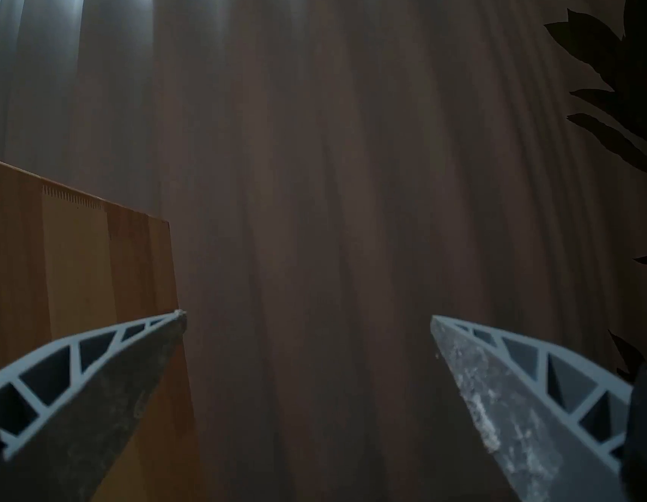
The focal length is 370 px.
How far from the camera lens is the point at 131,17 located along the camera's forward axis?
93.2cm

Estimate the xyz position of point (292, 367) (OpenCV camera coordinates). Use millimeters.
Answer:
(-68, 261, 832)

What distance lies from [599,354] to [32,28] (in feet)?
5.982

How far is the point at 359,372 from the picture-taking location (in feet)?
2.755

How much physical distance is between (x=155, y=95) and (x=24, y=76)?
442 millimetres

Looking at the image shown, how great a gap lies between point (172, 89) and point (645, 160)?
3.581 ft

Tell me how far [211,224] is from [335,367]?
442 mm

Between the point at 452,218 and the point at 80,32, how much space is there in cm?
116.5

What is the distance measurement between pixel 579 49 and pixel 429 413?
84.0 cm

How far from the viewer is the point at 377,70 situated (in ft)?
2.985

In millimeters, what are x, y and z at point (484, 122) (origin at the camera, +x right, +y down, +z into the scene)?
(405, -316, 883)

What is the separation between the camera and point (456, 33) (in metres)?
0.909

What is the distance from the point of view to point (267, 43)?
914 mm

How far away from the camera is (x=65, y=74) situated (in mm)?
911

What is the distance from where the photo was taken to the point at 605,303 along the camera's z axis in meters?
0.864

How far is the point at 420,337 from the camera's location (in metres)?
0.847

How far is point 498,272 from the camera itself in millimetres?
858

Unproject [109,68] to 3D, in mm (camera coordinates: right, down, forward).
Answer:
(-602, -504, 916)
